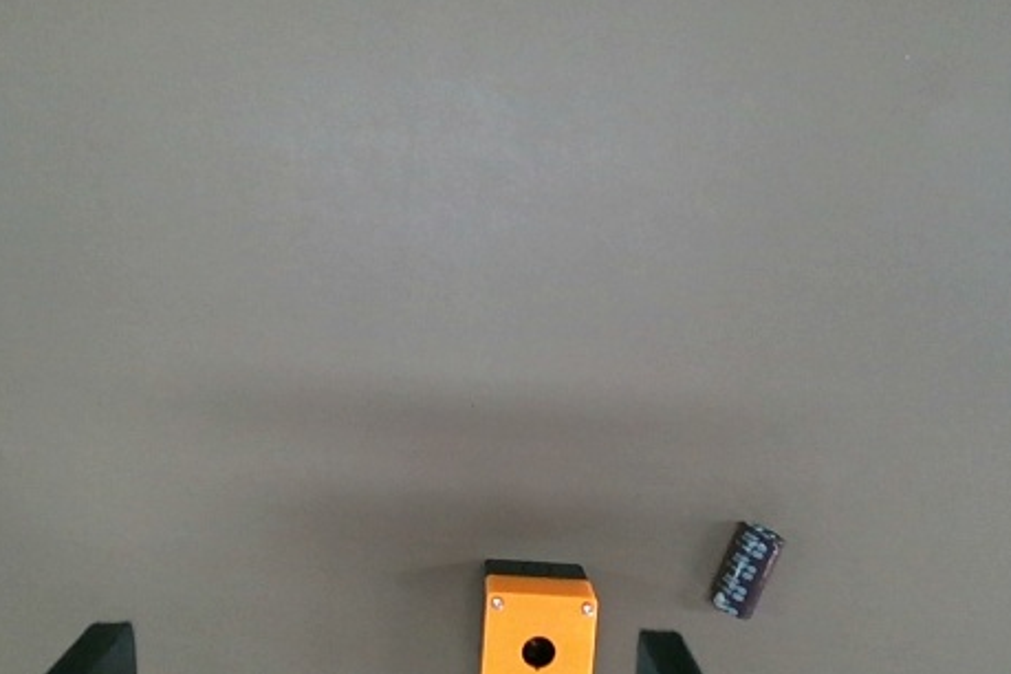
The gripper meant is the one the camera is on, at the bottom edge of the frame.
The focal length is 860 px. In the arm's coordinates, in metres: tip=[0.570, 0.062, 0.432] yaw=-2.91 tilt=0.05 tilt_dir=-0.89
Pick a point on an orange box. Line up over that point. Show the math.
Orange box: at (540, 639)
Going straight down, the gripper lands at: (443, 381)
Error right in the image: about 0.065 m
Error up in the image: about -0.169 m
Image right, in the arm's axes = (cos(yaw), sin(yaw)) = (cos(-2.91), sin(-2.91)) = (-0.973, -0.230)
Image up, in the arm's axes = (-sin(yaw), cos(yaw)) = (0.230, -0.973)
Move = error right * image right + error up * image up = 0.065 * (-0.973, -0.230) + (-0.169) * (0.230, -0.973) = (-0.102, 0.149) m
Target = tip + move = (0.570, 0.062) + (-0.102, 0.149) = (0.468, 0.211) m
Distance to move = sqrt((-0.102)^2 + 0.149^2) = 0.181 m
Lined up before the move (within 0.02 m)? 0.181 >= 0.02, so no
